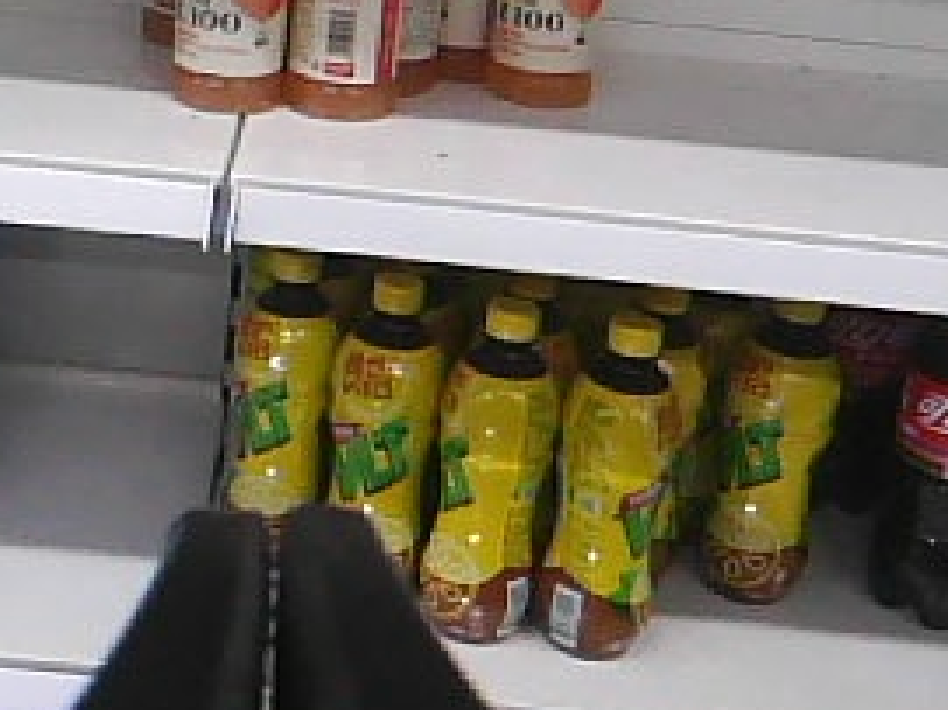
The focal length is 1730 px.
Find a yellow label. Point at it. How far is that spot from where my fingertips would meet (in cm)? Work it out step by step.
Where the fingertips would meet: at (271, 638), depth ≈ 12.0 cm
Yellow label: at (386, 389), depth ≈ 100.5 cm
Forward = object depth − fingertip depth = 100.5 − 12.0 = 88.5 cm
Right of the fingertips ≈ 6.7 cm
Down from the fingertips ≈ 7.7 cm
Straight-line distance = √(forward² + right² + down²) = √(88.5² + 6.7² + 7.7²) = 89.1 cm
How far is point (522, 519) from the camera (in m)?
1.006
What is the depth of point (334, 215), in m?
0.873
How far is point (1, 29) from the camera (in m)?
1.098
